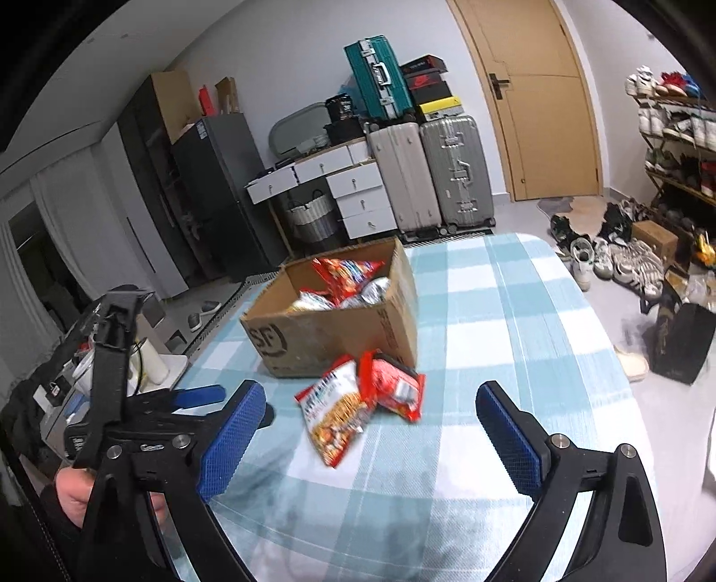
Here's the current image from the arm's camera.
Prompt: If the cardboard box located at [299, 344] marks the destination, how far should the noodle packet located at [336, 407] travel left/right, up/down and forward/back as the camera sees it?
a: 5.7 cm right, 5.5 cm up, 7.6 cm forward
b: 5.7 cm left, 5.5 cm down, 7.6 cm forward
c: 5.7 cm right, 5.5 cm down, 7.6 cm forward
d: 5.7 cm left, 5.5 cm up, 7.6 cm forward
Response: d: 5.7 cm left, 5.5 cm up, 7.6 cm forward

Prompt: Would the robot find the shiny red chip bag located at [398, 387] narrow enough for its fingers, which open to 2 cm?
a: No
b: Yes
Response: a: No

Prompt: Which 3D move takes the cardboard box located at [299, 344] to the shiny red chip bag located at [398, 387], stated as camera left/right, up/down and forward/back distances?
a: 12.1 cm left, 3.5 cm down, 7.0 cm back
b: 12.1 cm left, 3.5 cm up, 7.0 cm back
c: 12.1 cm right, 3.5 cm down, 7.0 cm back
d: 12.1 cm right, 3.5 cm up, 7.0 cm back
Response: c: 12.1 cm right, 3.5 cm down, 7.0 cm back

